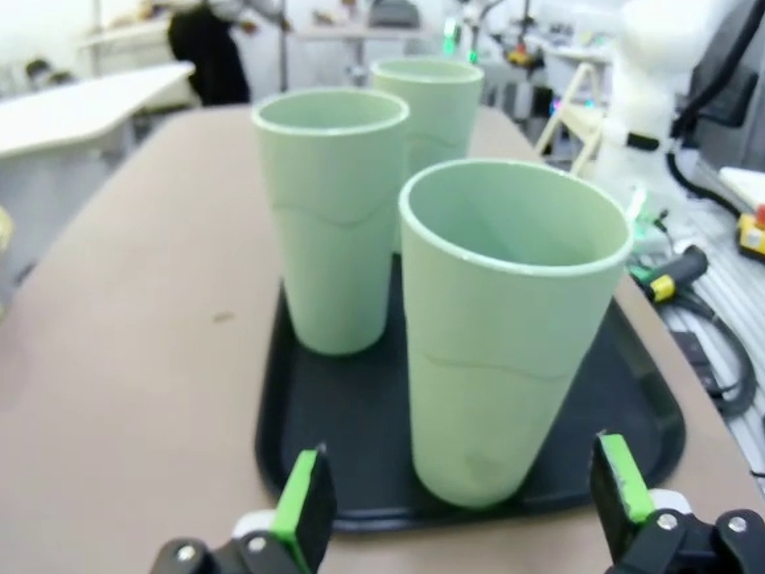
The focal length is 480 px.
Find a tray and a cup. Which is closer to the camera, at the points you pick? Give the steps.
Tray: pixel (344, 402), depth ≈ 29.3 cm
Cup: pixel (517, 247), depth ≈ 21.7 cm
Depths: 21.7 < 29.3
Closer to the camera: cup
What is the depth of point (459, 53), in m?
2.057
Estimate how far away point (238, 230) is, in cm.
45.0
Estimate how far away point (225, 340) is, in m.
0.329
